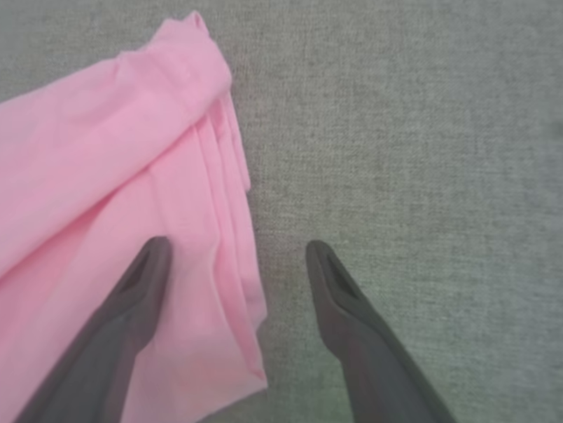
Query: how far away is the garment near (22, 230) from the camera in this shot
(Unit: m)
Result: Around 0.105 metres
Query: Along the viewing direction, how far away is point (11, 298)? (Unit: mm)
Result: Around 106 millimetres
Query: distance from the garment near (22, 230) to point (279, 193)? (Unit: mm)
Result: Around 89 millimetres
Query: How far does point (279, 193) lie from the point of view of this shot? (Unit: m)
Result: Around 0.121 metres
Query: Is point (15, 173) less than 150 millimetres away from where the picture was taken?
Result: Yes
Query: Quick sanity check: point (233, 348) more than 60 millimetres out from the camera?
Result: Yes
